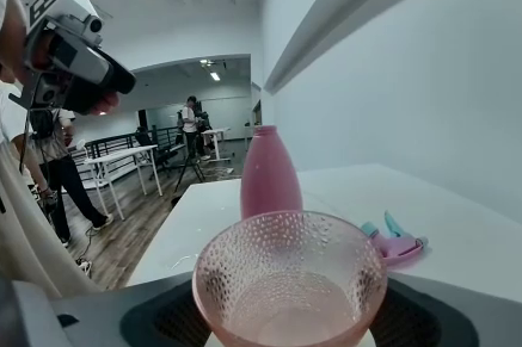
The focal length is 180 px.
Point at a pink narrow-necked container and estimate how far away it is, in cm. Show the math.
Pixel: (269, 175)
Endpoints: (242, 173), (292, 167)
Span in the image = sqrt((292 - 242)^2 + (173 - 167)^2) = 50 px
Real span: about 5.7 cm
Distance from the camera = focal length * real span / span in the image = 180 * 5.7 / 50 = 20.5 cm
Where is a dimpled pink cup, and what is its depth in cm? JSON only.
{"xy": [289, 292], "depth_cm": 9.5}
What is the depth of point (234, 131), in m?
4.925
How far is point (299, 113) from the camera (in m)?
1.637
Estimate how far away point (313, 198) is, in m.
0.362
